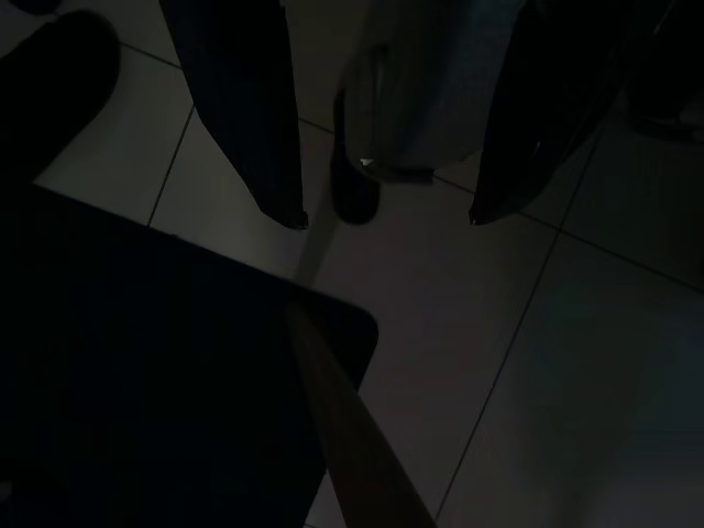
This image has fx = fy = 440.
Find the depth of pixel (293, 257). Use cm. Just the number.
69.1

Need depth of pixel (92, 119) from the camera. Use cm. Just the number.
65.2

i need the depth for pixel (470, 396)
Use cm. Just the number.
73.1

Tell me the distance between pixel (293, 257) and pixel (92, 119). Use cm. Just the number.
36.5

Estimate the real-world distance between pixel (244, 122) and pixel (470, 396). Use cm. Just the number.
72.7

What distance separates pixel (307, 340) from the camera? Use cm. Just the number.
54.1

Distance of pixel (244, 122) from camera < 3.6 centimetres? Return a boolean.
false

I need to know if pixel (507, 202) is closer than 22 centimetres to the camera. Return a boolean.
true

